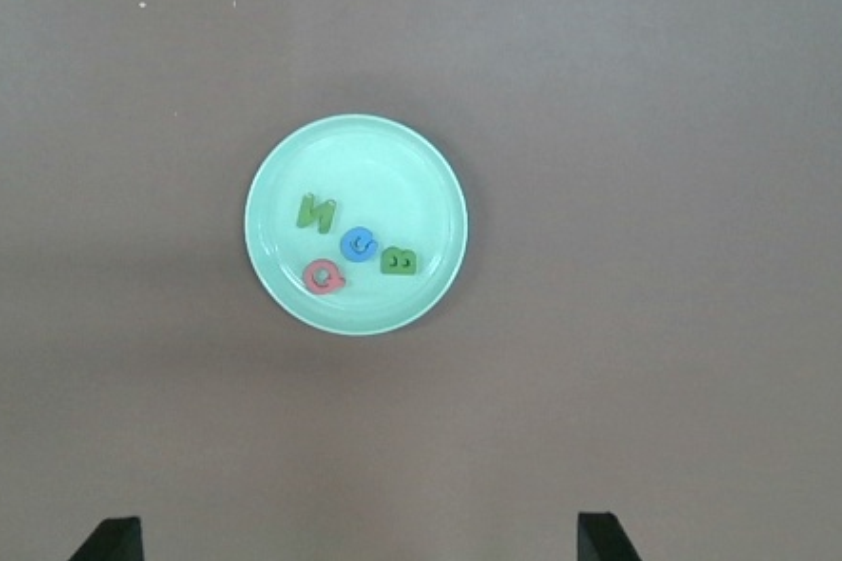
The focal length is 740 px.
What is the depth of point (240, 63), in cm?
65.7
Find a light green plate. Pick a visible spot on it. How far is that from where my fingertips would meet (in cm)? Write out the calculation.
Where the fingertips would meet: pixel (360, 527), depth ≈ 16.4 cm
Light green plate: pixel (356, 213), depth ≈ 67.5 cm
Forward = object depth − fingertip depth = 67.5 − 16.4 = 51.1 cm
Right of the fingertips ≈ -3.7 cm
Down from the fingertips ≈ -10.2 cm
Distance = √(forward² + right² + down²) = √(51.1² + (-3.7)² + (-10.2)²) = 52.2 cm
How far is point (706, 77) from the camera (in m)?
0.651
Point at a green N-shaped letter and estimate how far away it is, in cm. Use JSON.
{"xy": [310, 213], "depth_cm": 67.6}
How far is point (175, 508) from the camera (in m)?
0.739
